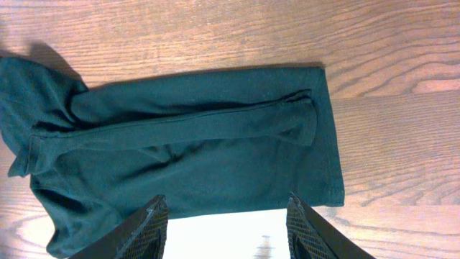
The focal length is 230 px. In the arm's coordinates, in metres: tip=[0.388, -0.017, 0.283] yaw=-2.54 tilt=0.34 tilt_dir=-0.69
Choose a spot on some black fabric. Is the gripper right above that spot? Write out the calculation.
Black fabric: pixel (216, 139)
Spot straight below the gripper: (246, 131)
Offset right in the picture ≈ -0.049 m
Offset up in the picture ≈ -0.015 m
Picture right, in the arm's axes = (cos(yaw), sin(yaw)) = (cos(-2.54), sin(-2.54)) = (-0.824, -0.566)
Picture up, in the arm's axes = (-sin(yaw), cos(yaw)) = (0.566, -0.824)
Move = offset right × picture right + offset up × picture up = -0.049 × (-0.824, -0.566) + (-0.015) × (0.566, -0.824) = (0.032, 0.040) m
New position = tip + move = (0.388, -0.017) + (0.032, 0.040) = (0.420, 0.023) m
Length of the move = √(0.032² + 0.040²) = 0.051 m
Lined up (within 0.02 m)? 0.051 ≥ 0.02, so no
